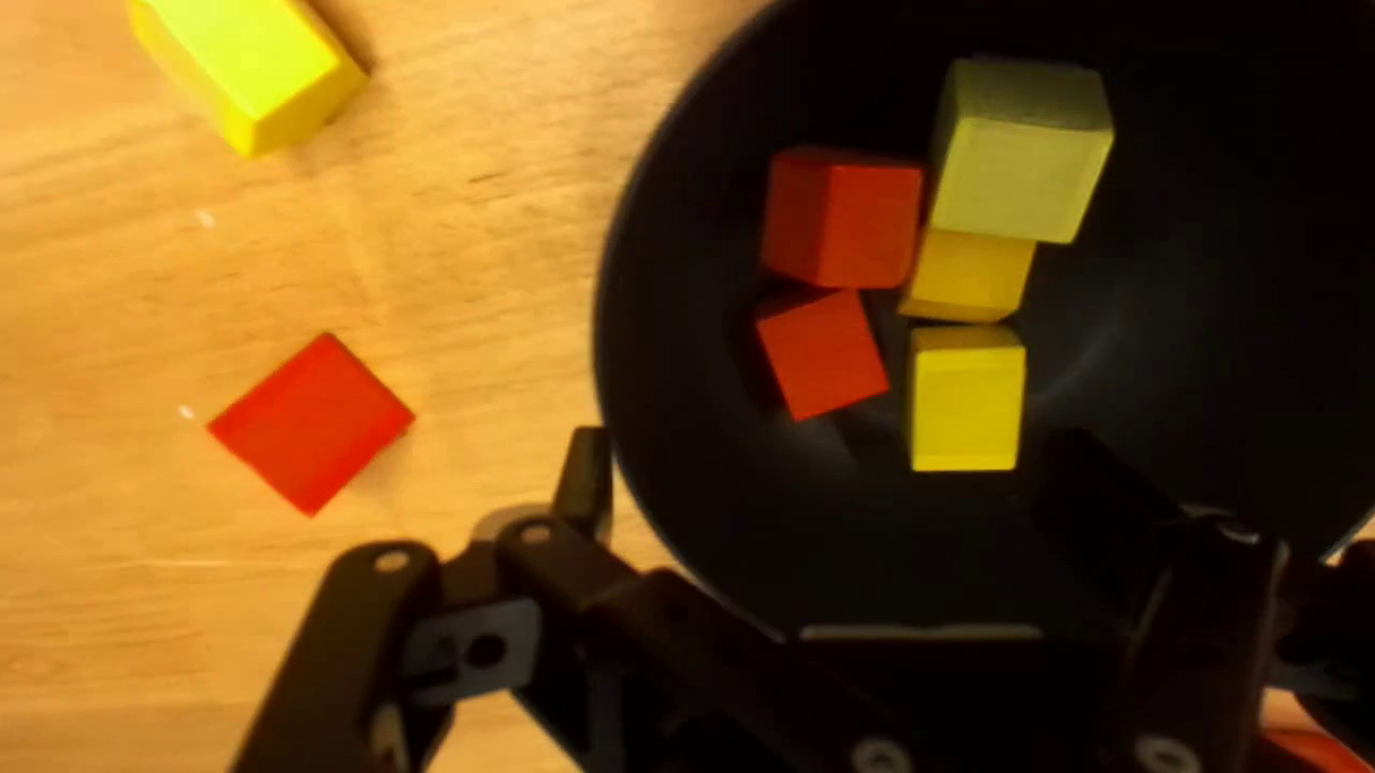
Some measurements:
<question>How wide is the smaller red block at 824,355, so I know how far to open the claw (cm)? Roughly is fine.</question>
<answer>Approximately 3cm.</answer>
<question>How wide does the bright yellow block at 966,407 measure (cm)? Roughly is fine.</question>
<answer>Approximately 3cm.</answer>
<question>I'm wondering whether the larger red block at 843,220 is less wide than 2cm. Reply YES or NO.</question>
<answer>NO</answer>
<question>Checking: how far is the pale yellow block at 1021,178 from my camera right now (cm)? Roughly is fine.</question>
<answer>About 17cm.</answer>
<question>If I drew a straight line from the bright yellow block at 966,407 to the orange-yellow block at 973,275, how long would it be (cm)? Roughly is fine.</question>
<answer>Best guess: 3cm.</answer>
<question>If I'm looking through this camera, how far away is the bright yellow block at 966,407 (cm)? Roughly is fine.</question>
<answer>Its depth is about 20cm.</answer>
